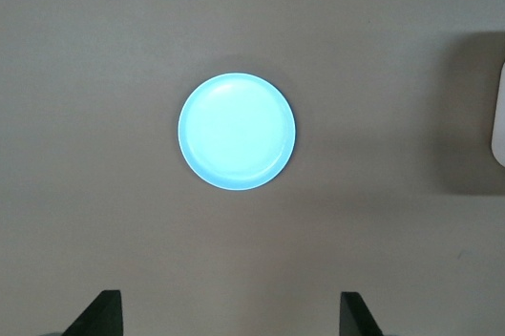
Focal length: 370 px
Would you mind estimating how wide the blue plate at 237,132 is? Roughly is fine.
Around 187 mm.
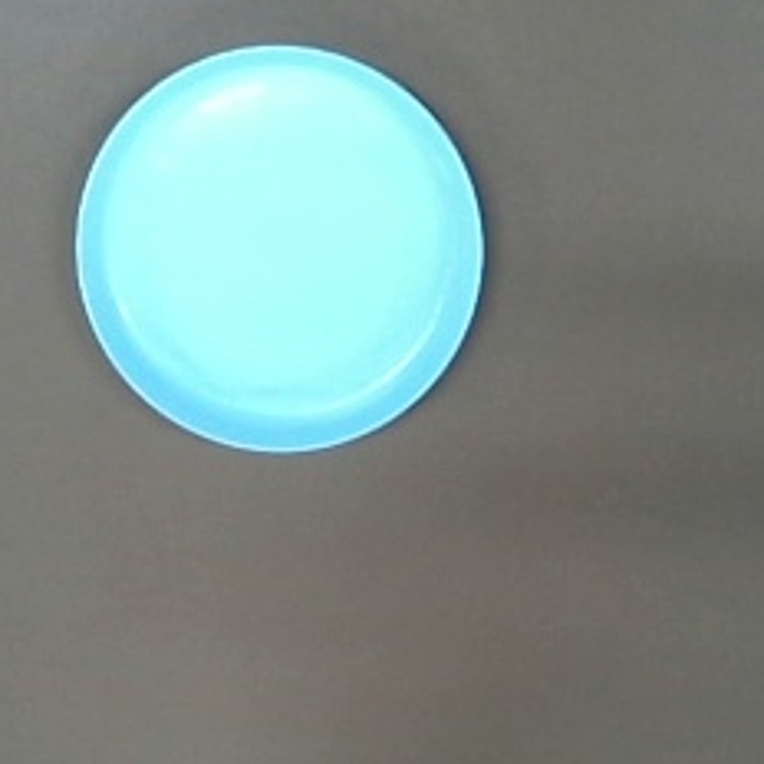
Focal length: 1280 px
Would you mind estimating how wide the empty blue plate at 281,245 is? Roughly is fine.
Around 187 mm.
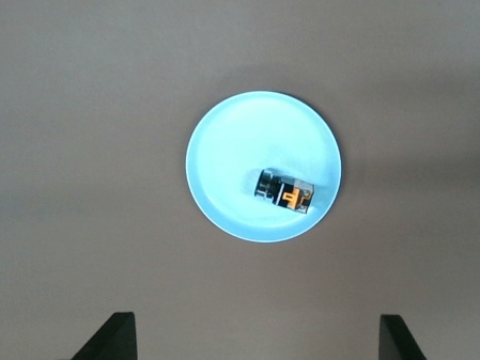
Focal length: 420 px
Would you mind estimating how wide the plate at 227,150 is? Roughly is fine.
Around 186 mm.
